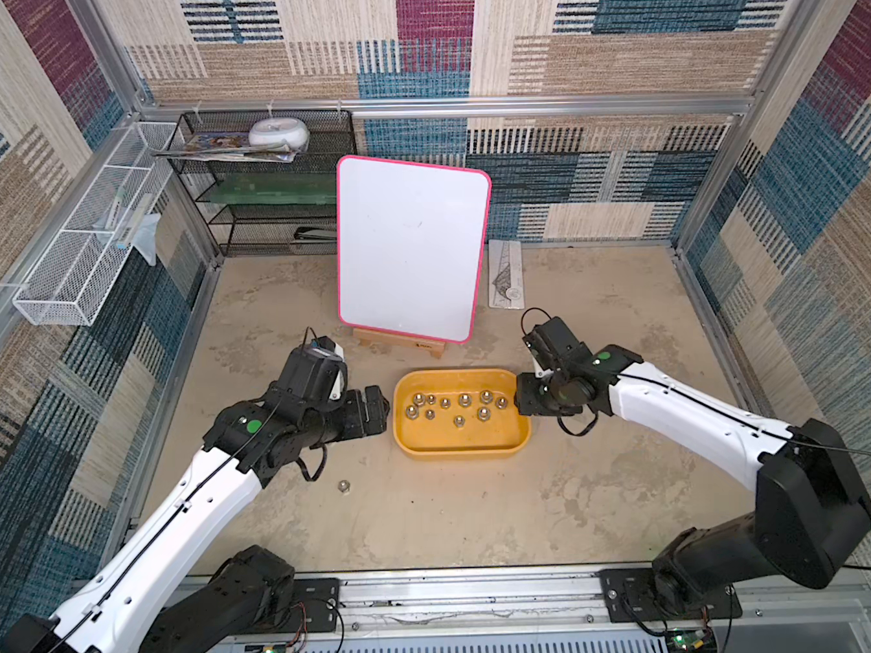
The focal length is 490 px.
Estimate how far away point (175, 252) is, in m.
1.11
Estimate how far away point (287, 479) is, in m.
0.88
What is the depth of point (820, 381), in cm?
83.9
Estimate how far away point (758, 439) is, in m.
0.47
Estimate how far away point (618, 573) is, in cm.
76.9
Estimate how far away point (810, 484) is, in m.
0.48
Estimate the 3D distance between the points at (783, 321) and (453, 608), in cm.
78.4
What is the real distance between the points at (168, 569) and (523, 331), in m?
0.49
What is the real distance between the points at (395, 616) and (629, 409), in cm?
47.7
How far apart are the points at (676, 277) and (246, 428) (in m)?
1.03
